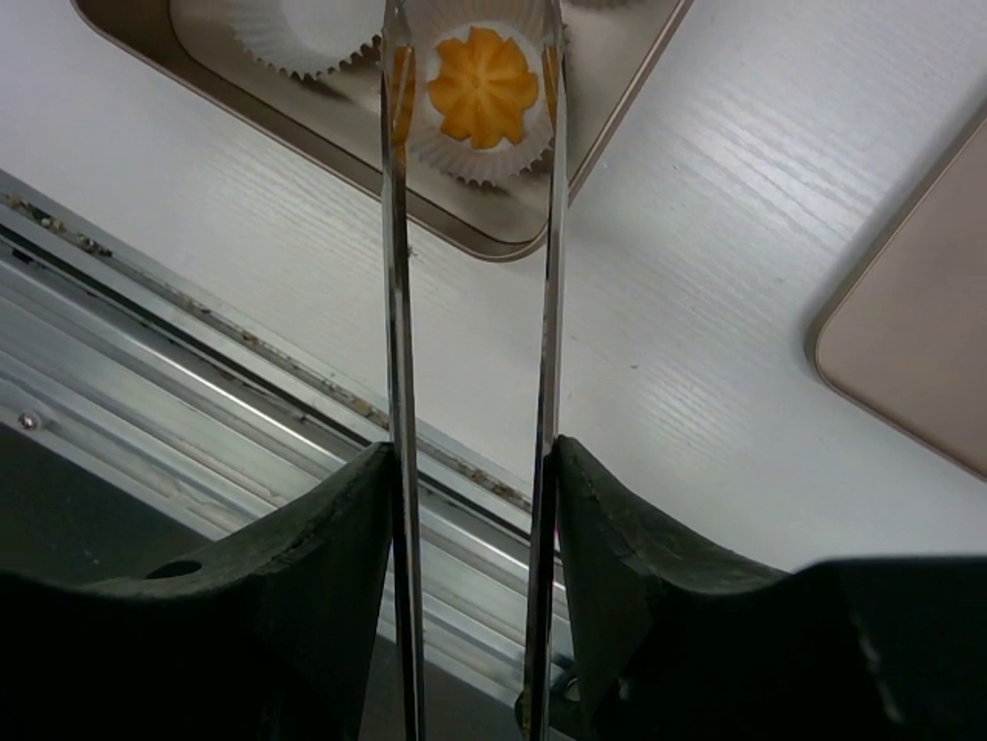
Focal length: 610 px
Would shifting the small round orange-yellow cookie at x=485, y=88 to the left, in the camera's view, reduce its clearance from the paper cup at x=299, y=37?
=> yes
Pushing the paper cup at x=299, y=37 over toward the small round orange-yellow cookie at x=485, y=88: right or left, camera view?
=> right
